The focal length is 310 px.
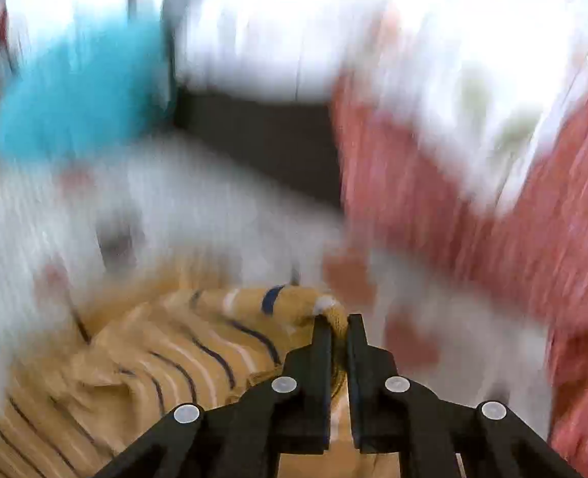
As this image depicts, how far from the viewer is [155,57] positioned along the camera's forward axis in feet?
1.097

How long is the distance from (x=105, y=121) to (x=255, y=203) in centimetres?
24.7

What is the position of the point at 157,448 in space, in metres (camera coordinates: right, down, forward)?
(-0.033, 0.047, 0.055)

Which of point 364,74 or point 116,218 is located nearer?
point 364,74

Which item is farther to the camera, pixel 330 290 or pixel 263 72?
pixel 330 290

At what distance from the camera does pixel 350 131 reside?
1.163ft

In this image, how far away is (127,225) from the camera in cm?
37.8

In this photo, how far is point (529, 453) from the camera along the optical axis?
4.2 cm

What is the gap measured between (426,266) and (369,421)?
0.413m

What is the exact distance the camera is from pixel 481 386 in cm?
33.4

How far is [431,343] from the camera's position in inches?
14.36

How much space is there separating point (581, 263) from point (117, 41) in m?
0.690

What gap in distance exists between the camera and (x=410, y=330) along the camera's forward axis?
1.224 ft

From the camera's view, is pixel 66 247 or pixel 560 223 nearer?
pixel 560 223

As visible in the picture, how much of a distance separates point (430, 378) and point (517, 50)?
0.363m

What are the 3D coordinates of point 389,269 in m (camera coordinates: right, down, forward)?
(0.135, 0.044, 0.426)

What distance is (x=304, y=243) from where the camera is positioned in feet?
1.396
